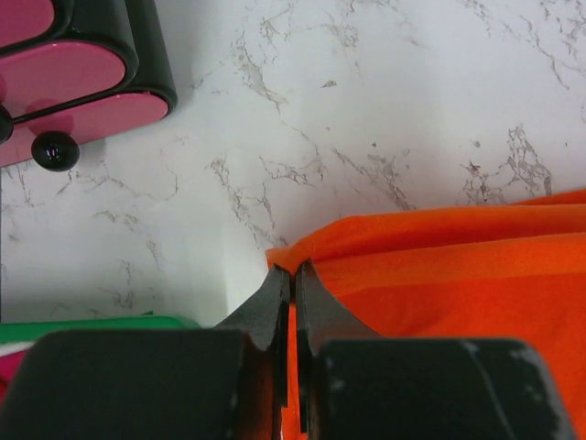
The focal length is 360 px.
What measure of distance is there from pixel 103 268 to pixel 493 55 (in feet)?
1.177

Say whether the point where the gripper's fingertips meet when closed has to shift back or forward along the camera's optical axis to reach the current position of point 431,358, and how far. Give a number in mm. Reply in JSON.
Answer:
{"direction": "back", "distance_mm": 117}

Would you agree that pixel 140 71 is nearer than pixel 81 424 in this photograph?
No

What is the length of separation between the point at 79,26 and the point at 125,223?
0.509 feet

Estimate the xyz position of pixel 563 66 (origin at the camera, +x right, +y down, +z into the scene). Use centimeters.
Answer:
(20.7, -12.1, 27.7)

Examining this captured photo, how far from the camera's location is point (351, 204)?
0.282 m

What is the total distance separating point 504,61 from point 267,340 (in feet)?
1.014

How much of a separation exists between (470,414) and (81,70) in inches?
9.78

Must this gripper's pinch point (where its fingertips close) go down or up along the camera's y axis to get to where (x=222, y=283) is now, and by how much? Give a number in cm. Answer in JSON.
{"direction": "down", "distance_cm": 3.1}

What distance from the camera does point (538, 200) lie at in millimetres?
267

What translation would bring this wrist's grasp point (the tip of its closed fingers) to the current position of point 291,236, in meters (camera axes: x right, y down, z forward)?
(-0.004, -0.007, 0.135)

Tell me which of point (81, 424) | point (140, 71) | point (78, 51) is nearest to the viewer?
point (81, 424)

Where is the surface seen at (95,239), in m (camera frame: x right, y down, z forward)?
(-0.168, 0.015, 0.296)

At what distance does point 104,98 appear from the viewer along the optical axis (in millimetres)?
241

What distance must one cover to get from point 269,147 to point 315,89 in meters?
0.060

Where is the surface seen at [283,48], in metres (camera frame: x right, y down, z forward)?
(-0.012, -0.144, 0.296)

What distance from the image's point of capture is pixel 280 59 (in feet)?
0.970

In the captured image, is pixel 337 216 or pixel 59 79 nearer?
pixel 59 79

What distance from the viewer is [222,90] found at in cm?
29.7

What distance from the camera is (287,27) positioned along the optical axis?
29.7 centimetres

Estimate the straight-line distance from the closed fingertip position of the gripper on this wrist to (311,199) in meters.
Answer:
0.141

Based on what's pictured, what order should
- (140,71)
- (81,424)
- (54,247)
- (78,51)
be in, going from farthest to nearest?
1. (54,247)
2. (140,71)
3. (78,51)
4. (81,424)

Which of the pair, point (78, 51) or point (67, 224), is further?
point (67, 224)

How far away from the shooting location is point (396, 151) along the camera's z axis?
0.283 metres

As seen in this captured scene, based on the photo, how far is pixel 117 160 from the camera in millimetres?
300

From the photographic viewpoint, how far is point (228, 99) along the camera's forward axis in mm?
296

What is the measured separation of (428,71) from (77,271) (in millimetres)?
330
